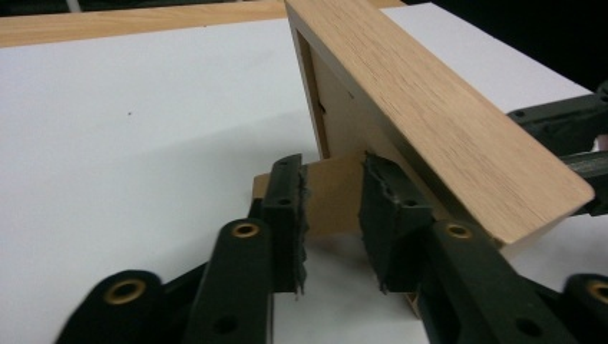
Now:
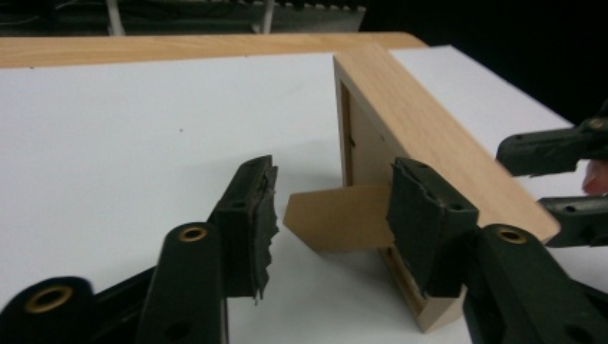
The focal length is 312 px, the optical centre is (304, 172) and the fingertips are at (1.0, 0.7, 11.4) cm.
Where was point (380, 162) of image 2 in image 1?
[354, 128]
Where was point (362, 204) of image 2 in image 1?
[339, 180]
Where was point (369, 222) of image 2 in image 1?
[347, 202]
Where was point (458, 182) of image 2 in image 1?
[450, 140]
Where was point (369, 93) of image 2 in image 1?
[330, 40]
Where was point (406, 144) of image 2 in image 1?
[379, 97]
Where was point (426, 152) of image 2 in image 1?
[405, 104]
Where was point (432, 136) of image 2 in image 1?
[411, 84]
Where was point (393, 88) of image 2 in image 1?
[359, 28]
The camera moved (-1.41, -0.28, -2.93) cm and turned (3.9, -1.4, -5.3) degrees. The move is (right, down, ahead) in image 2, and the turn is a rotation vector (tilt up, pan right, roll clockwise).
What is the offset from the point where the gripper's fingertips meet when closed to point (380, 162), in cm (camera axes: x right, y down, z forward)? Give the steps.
In image 1: (354, 128)
Lens distortion: small
Corrected for the turn = (354, 128) rotated by (-3.9, 1.4, 5.3) degrees = (364, 154)
Disparity in x = 364 - 380 = -16 px
Pixels from centre = 364 - 304 = 60 px
Depth = (focal length × move right - pixels from centre × move ahead) / disparity = (312 × (-1.41) - 60 × (-2.93)) / (-16) = (-439.92 - (-175.8)) / (-16) = -264.12 / (-16) = 16.5 cm
Right of the camera = (x - centre x) × depth / focal length = (380 - 304) × 16.5 / 312 = 4.0 cm
Down from the camera = (y - centre y) × depth / focal length = (162 - 172) × 16.5 / 312 = -0.5 cm
Offset = (right, down, depth) - fingertips = (4.0, -0.5, 16.5) - (1.0, 0.7, 11.4) = (3.0, -1.2, 5.1) cm
Between the fingers? no
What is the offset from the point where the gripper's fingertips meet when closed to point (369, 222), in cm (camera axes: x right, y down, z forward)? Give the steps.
In image 1: (347, 202)
Lens distortion: small
Corrected for the turn = (347, 202) rotated by (-3.9, 1.4, 5.3) degrees = (351, 228)
Disparity in x = 351 - 369 = -18 px
Pixels from centre = 351 - 304 = 47 px
Depth = (focal length × move right - pixels from centre × move ahead) / disparity = (312 × (-1.41) - 47 × (-2.93)) / (-18) = (-439.92 - (-137.71)) / (-18) = -302.21 / (-18) = 16.8 cm
Right of the camera = (x - centre x) × depth / focal length = (369 - 304) × 16.8 / 312 = 3.5 cm
Down from the camera = (y - centre y) × depth / focal length = (222 - 172) × 16.8 / 312 = 2.7 cm
Offset = (right, down, depth) - fingertips = (3.5, 2.7, 16.8) - (1.0, 0.7, 11.4) = (2.5, 2.0, 5.4) cm
Between the fingers? no
